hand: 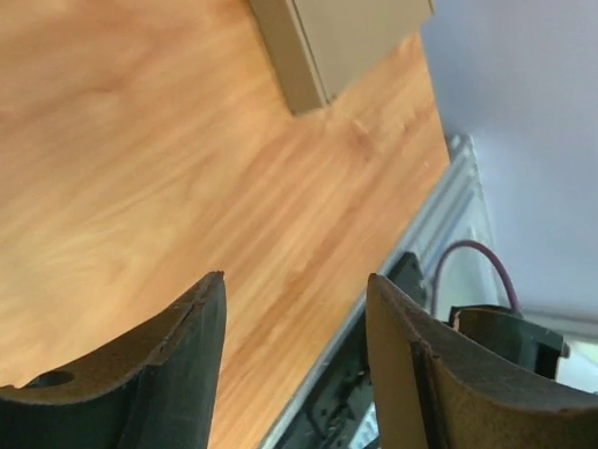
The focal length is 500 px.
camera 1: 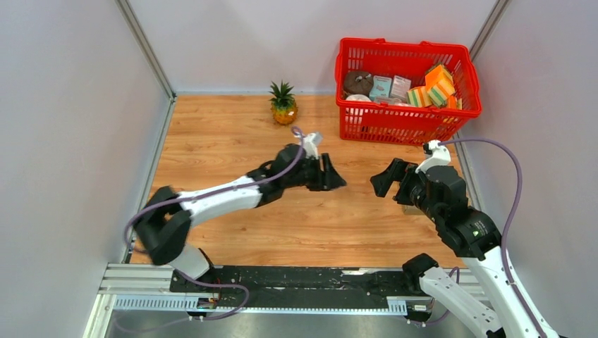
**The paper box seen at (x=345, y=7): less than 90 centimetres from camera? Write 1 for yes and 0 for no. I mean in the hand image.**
1

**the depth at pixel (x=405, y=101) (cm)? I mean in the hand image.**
49.5 centimetres

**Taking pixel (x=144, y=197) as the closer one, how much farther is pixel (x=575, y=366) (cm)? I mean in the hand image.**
9.5 centimetres

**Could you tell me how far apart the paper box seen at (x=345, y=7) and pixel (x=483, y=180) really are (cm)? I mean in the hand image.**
37.2 centimetres

